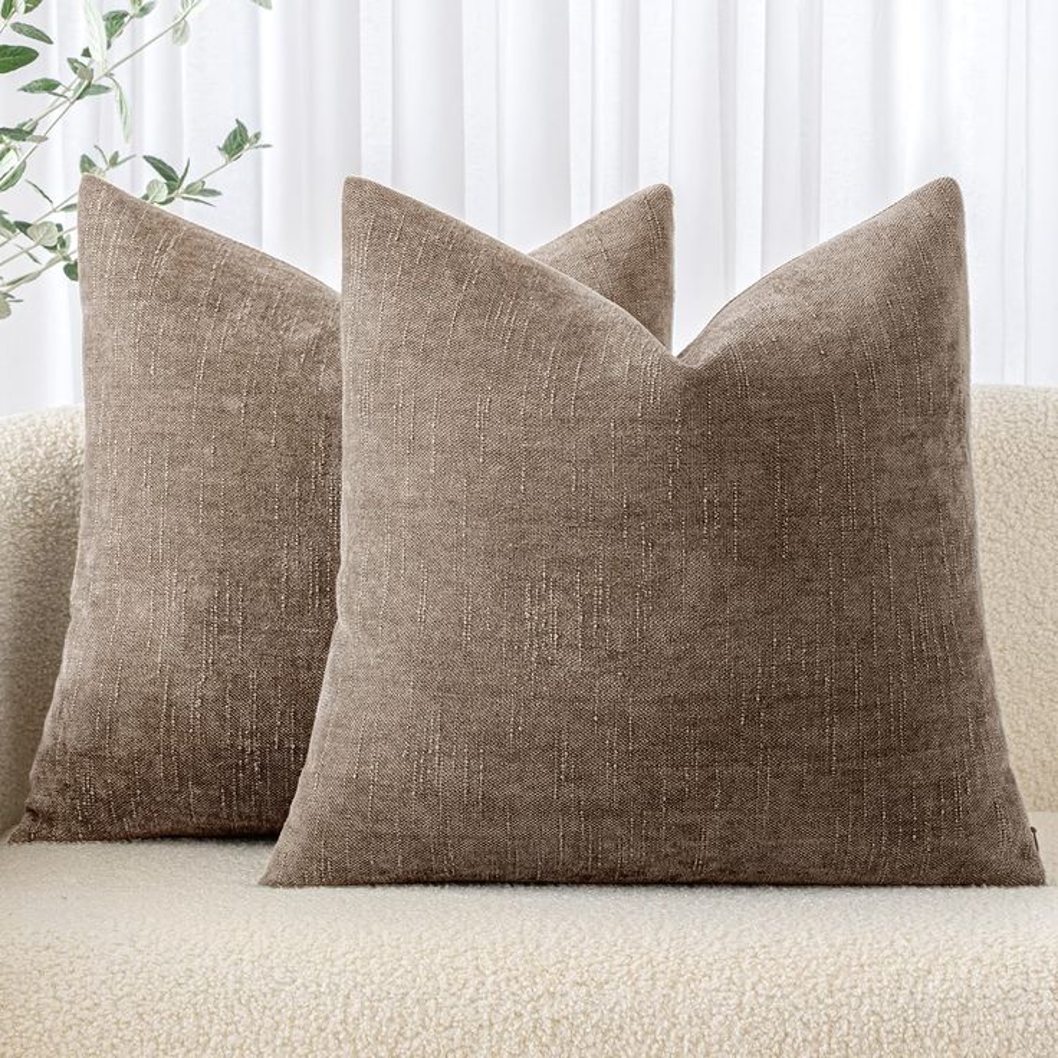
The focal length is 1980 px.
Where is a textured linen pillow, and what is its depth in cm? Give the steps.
Position in the image: (656, 577)
Endpoints: (345, 536), (983, 628)
Size in pixels = √((983 − 345)² + (628 − 536)²) = 645 px
Actual size ≈ 39.0 cm
Distance from the camera = focal length × actual size / size in pixels = 1980 × 39.0 / 645 = 119.7 cm
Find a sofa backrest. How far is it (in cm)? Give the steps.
Position in the image: (1021, 569)
Endpoints: (1009, 385), (1038, 811)
Size in pixels = √((1038 − 1009)² + (811 − 385)²) = 427 px
Actual size ≈ 32.5 cm
Distance from the camera = focal length × actual size / size in pixels = 1980 × 32.5 / 427 = 150.7 cm
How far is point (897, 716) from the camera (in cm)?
119.3
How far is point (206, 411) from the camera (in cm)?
133.5
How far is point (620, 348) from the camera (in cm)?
121.3
